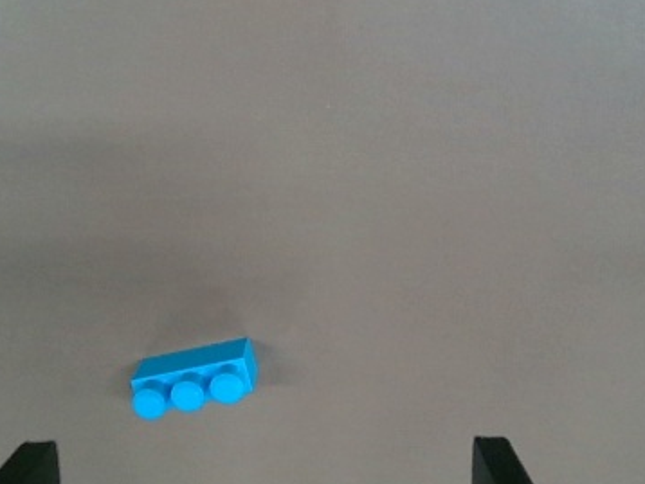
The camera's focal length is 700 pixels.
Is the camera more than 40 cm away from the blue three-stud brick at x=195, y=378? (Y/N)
Y
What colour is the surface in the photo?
The surface is a greyish brown.
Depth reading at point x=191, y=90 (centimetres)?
53.5 cm
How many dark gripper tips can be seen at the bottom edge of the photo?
Two dark gripper tips can be seen.
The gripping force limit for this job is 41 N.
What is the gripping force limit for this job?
The gripping force limit is 41 N.
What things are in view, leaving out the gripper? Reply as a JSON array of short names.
["toy brick", "plain surface"]
